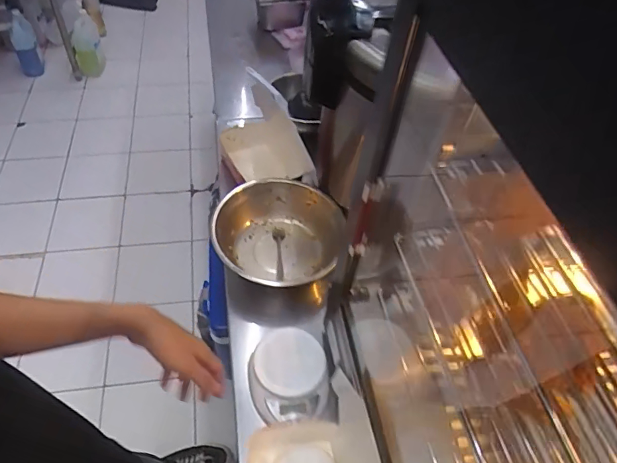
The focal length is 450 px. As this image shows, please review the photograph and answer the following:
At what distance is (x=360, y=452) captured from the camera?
2.002 ft

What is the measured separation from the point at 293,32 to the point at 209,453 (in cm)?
131.8

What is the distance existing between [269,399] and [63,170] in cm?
212.9

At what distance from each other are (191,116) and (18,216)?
1.11m

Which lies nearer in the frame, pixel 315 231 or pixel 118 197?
pixel 315 231

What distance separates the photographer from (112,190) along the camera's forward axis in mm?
2152

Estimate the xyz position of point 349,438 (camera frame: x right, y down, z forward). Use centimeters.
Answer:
(5.5, 28.0, 61.6)

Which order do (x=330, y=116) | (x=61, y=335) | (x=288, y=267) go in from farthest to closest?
(x=330, y=116) > (x=288, y=267) > (x=61, y=335)

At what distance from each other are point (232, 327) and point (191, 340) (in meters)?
0.22

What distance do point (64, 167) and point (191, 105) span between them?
85.4 centimetres

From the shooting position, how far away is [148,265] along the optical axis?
1948 mm

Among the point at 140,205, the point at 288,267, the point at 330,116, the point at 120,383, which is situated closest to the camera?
the point at 288,267

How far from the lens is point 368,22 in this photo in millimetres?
676

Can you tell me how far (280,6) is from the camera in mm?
1375

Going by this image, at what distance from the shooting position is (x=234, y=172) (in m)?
0.90

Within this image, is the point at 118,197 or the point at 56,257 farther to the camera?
the point at 118,197

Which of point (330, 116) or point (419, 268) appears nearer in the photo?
point (419, 268)

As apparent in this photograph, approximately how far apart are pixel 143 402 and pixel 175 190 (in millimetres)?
1035

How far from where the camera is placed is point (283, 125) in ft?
3.38

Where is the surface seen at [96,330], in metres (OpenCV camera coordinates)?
(-0.248, 0.116, 0.509)

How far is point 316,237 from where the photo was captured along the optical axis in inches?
34.76

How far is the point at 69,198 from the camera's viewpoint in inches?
82.69

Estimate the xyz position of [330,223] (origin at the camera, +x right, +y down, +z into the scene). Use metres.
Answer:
(0.040, -0.014, 0.848)
